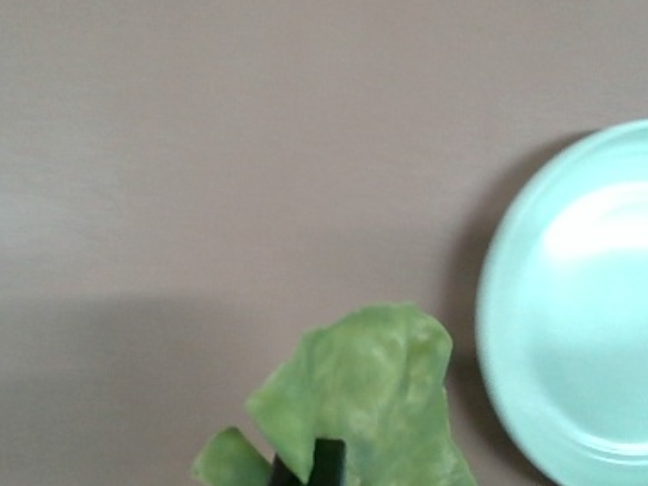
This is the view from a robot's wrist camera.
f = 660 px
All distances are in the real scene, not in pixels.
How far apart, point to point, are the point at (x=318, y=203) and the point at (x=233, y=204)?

Best guess: 0.041 metres.

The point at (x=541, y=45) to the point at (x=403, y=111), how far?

It comes to 0.080 metres.

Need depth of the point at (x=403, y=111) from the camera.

Around 0.325 metres.

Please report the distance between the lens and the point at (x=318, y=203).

Maybe 0.321 metres.

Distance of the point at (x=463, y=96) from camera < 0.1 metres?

no

